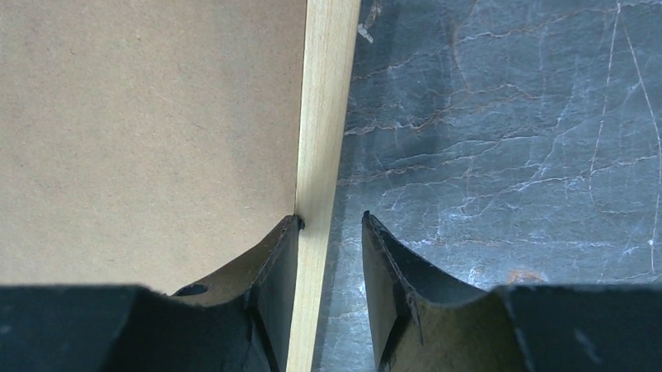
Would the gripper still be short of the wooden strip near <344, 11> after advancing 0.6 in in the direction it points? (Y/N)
Y
